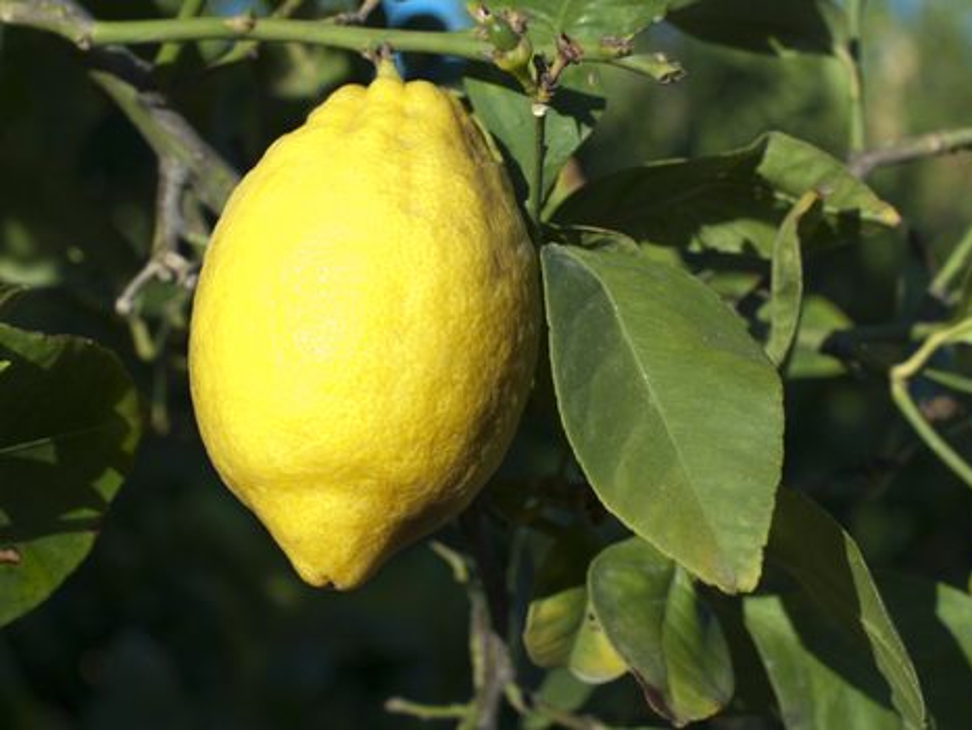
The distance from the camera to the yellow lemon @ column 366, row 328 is 46 centimetres.
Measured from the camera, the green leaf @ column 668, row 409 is 47 centimetres away.
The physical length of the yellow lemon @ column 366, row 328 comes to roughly 10 centimetres.
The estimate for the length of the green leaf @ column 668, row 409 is 7 centimetres.
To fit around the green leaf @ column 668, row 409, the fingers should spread 4 centimetres.
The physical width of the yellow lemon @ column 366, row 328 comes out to 6 centimetres.
